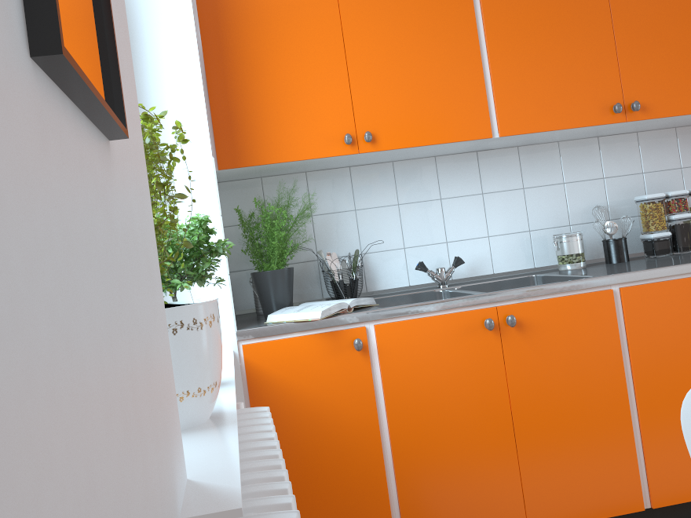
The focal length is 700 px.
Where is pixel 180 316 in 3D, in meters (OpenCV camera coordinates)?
(-0.27, 0.09, 1.13)

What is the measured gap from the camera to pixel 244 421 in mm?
1504

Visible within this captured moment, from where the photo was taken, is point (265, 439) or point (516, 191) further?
point (516, 191)

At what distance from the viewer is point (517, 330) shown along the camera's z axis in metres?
2.32

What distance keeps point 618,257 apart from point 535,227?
355 millimetres

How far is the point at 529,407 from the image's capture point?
233 cm

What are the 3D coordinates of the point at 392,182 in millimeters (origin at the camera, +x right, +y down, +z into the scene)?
(197, -325, 2947)

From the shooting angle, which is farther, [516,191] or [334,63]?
[516,191]

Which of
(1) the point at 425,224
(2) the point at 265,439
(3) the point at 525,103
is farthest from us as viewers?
(1) the point at 425,224

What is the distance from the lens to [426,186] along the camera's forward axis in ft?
9.74

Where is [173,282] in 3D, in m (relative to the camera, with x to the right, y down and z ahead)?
(-0.37, 0.05, 1.46)

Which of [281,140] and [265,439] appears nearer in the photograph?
[265,439]

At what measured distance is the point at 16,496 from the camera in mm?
254

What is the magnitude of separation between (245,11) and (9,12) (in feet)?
7.59

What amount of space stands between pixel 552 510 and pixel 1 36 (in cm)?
238

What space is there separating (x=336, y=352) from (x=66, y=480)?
1.91 metres

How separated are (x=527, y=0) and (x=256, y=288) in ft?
4.95

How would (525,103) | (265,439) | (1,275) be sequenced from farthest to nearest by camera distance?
(525,103), (265,439), (1,275)

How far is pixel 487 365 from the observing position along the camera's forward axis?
2.30 metres

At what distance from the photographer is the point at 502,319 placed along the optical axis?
2.31 meters

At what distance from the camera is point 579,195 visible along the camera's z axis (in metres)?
3.09

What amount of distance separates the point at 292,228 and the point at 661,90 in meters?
1.54

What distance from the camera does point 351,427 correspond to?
87.6 inches
